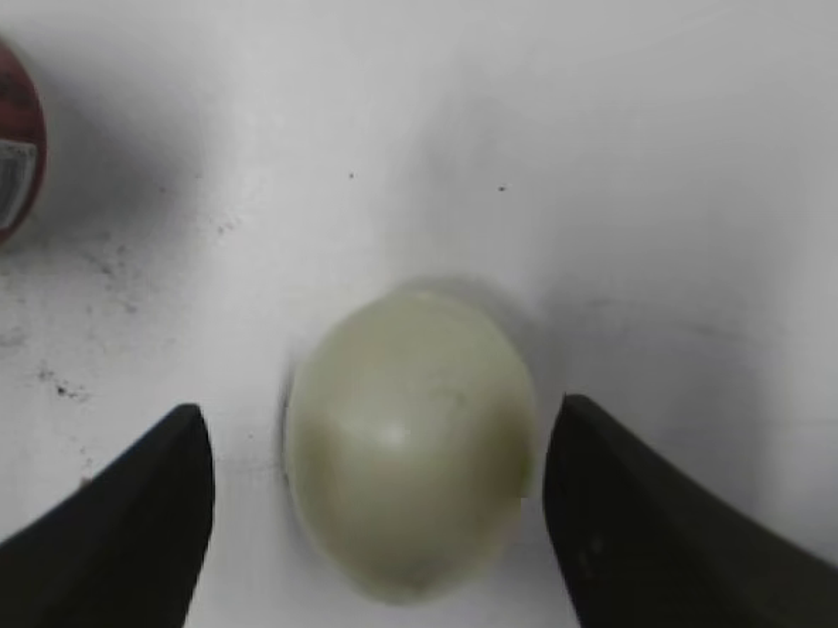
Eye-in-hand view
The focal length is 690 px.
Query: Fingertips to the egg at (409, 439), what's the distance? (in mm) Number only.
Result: 7
